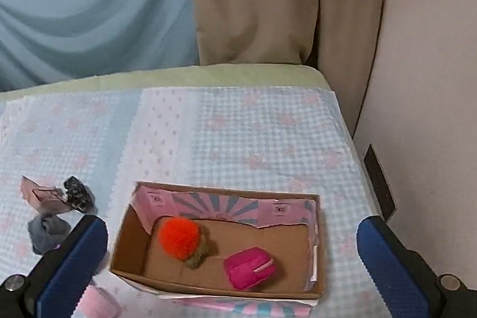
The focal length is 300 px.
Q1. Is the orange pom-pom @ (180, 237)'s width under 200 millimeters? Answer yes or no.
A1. Yes

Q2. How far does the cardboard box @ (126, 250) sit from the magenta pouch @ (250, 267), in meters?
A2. 0.205 meters

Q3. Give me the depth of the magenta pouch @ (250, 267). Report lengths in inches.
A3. 15.0 inches

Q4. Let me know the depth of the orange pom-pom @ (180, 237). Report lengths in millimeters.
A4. 464 millimeters

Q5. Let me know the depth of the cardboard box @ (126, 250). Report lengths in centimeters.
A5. 43.8 centimeters

